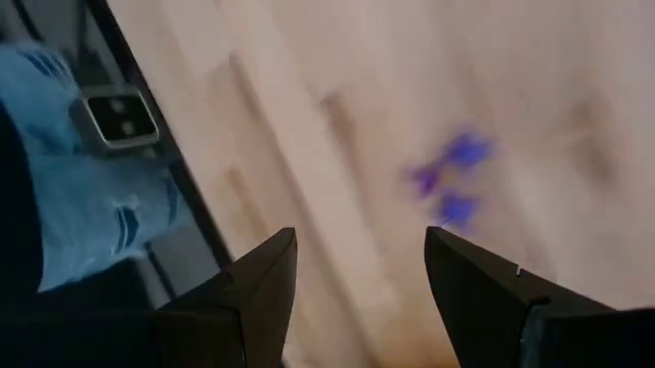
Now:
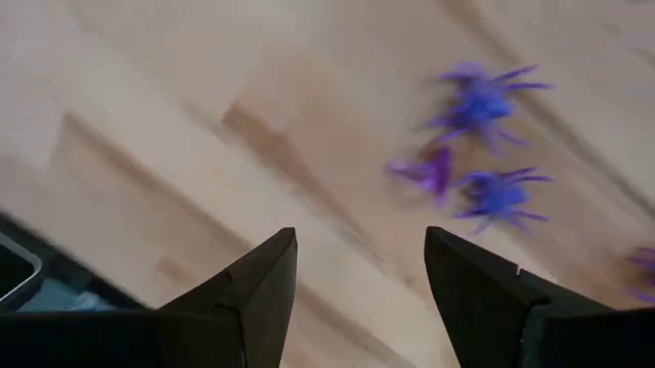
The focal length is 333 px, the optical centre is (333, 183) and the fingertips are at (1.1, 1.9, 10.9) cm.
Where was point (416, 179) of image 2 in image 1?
[414, 179]
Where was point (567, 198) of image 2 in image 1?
[497, 226]
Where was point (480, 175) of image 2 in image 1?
[452, 192]
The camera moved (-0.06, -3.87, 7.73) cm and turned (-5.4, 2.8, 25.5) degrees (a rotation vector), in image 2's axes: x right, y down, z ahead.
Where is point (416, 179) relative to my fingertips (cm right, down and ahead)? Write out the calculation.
In image 1: (414, 179)
Lens distortion: small
With the camera's turn undone = (414, 179) rotated by (5.4, -2.8, -25.5) degrees = (382, 118)
Parallax in y = 118 − 179 = -61 px
Pixels from centre = 118 − 183 = -65 px
Depth = (focal length × move down − pixels from centre × move ahead) / parallax = (333 × (-3.87) − (-65) × 7.73) / (-61) = (-1288.71 − (-502.45)) / (-61) = -786.26 / (-61) = 12.9 cm
Right of the camera = (x − centre x) × depth / focal length = (416 − 333) × 12.9 / 333 = 3.2 cm
Down from the camera = (y − centre y) × depth / focal length = (179 − 183) × 12.9 / 333 = -0.2 cm
Offset = (right, down, depth) − fingertips = (3.2, -0.2, 12.9) − (1.1, 1.9, 10.9) = (2.1, -2.1, 2.0) cm
Between the fingers? no
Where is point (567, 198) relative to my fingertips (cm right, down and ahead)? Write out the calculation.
In image 1: (497, 226)
Lens distortion: small
With the camera's turn undone = (497, 226) rotated by (5.4, -2.8, -25.5) degrees = (474, 125)
Parallax in x = 474 − 567 = -93 px
Pixels from centre = 474 − 333 = 141 px
Depth = (focal length × move right − pixels from centre × move ahead) / parallax = (333 × (-0.06) − 141 × 7.73) / (-93) = (-19.98 − 1089.93) / (-93) = -1109.91 / (-93) = 11.9 cm
Right of the camera ≈ 8.5 cm
Down from the camera ≈ 0.6 cm
Offset = (right, down, depth) − fingertips = (8.5, 0.6, 11.9) − (1.1, 1.9, 10.9) = (7.4, -1.3, 1.0) cm
Between the fingers? no
